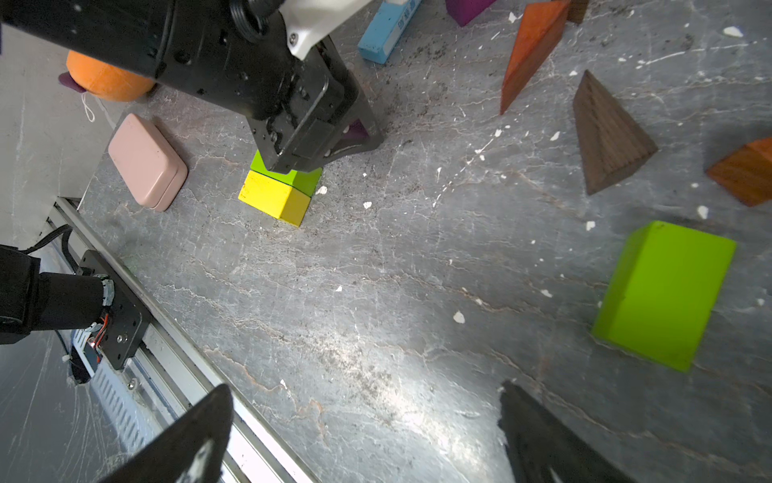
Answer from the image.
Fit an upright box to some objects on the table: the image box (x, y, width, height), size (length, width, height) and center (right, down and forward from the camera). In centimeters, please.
brown wooden pyramid block: [573, 70, 85, 125]; [6.3, 2.6, 3.2]; [13.2, -5.9, 16.9] cm

